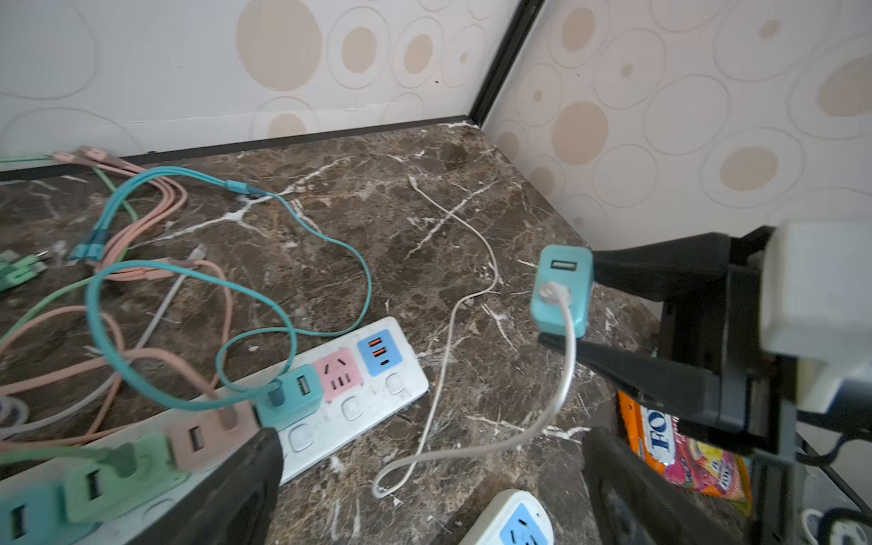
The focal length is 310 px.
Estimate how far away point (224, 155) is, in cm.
38.0
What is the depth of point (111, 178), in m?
0.316
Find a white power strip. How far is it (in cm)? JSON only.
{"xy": [359, 407], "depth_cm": 25.6}
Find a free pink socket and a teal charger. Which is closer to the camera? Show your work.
Free pink socket: at (337, 368), depth ~ 26.7 cm
Teal charger: at (564, 262), depth ~ 15.9 cm
Compare the depths: 15.9 < 26.7
Closer: teal charger
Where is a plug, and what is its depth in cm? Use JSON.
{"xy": [292, 402], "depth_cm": 20.3}
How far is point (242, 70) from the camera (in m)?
0.373
